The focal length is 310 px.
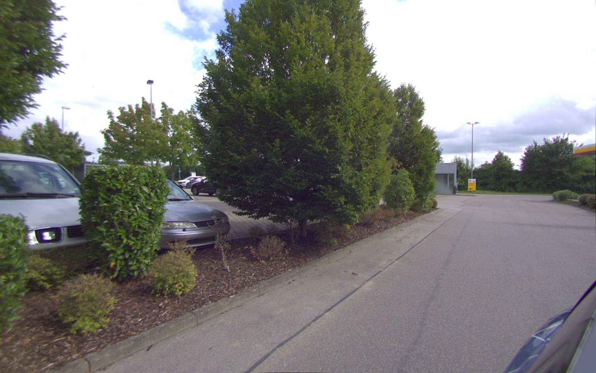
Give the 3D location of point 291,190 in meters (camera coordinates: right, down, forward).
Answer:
(-0.04, 0.13, 5.51)

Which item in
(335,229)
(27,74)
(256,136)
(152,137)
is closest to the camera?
(27,74)

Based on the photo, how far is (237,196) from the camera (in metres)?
5.87

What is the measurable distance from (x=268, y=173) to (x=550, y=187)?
6606cm

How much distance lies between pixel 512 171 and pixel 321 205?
63.8m

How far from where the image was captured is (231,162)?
529 centimetres

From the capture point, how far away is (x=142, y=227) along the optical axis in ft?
12.7

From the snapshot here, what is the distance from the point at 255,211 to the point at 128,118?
22.3m

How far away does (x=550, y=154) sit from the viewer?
53.9 meters

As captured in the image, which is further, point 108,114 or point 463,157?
point 463,157

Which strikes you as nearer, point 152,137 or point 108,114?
point 152,137

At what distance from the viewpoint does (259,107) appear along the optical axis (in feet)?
16.5

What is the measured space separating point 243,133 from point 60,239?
119 inches

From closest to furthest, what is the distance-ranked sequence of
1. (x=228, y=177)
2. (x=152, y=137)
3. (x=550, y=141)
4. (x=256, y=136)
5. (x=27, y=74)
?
(x=27, y=74) → (x=256, y=136) → (x=228, y=177) → (x=152, y=137) → (x=550, y=141)

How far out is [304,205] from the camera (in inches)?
235

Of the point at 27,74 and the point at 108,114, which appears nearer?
the point at 27,74

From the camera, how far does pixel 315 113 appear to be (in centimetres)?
512

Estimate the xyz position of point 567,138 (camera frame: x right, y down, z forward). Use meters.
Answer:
(45.66, -7.14, 51.44)

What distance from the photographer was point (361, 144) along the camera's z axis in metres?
5.68

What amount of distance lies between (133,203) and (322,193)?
118 inches

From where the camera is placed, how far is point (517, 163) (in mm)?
55960

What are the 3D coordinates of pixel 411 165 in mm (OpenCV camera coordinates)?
(5274, -770, 13841)

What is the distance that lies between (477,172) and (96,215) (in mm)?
67941
